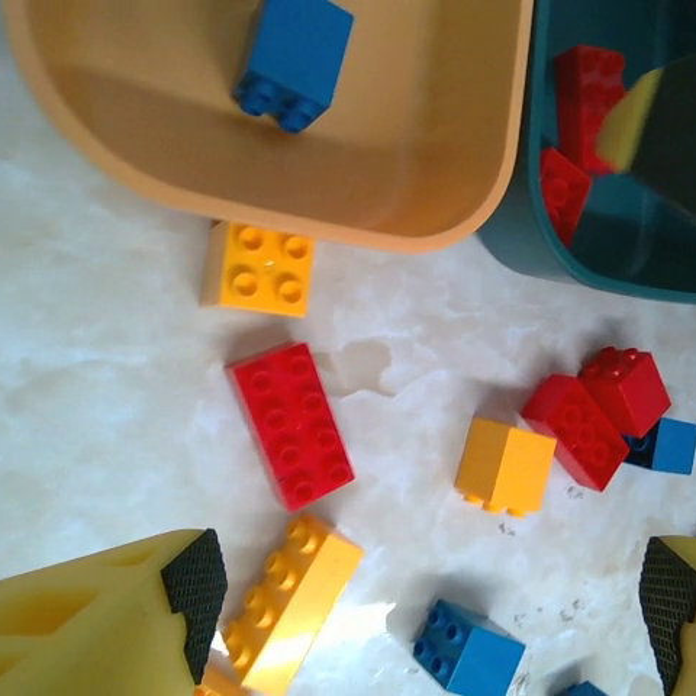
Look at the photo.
(1) If the blue lego seen at [293, 58] were slid to the square yellow lego seen at [260, 268], which way would it move in the image, down or up?
[A] down
[B] up
Solution: A
(2) The blue lego seen at [293, 58]: move left or right to align with the gripper?
[A] right
[B] left
Solution: A
(3) Moving the gripper 0.096 metres ahead, are its fingertips carried past the blue lego seen at [293, 58]?
[A] No
[B] Yes
Solution: A
(4) Keeping the gripper fixed, does the square yellow lego seen at [260, 268] need to slide rightward to come in line with it?
[A] No
[B] Yes
Solution: B
